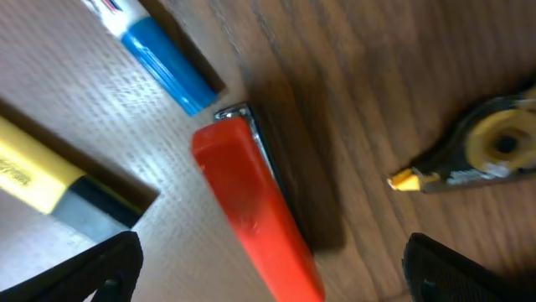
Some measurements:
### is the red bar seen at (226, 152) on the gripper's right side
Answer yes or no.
no

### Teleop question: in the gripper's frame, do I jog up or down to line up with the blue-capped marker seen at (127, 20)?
up

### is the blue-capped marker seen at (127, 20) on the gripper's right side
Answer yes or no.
no

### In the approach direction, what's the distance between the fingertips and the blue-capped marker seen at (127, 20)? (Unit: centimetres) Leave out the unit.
3.5

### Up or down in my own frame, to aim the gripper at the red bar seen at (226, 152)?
up

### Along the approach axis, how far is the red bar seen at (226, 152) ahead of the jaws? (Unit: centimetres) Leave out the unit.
0.6

